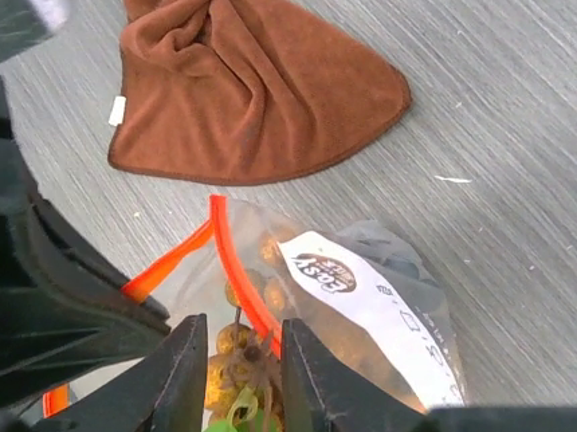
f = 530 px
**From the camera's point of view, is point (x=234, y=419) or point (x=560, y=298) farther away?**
point (x=560, y=298)

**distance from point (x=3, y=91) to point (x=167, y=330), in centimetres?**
10.9 centimeters

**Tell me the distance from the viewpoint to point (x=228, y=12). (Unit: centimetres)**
44.7 centimeters

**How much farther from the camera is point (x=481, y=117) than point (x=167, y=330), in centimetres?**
19.7 centimeters

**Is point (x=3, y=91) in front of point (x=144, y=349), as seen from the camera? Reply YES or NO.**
YES

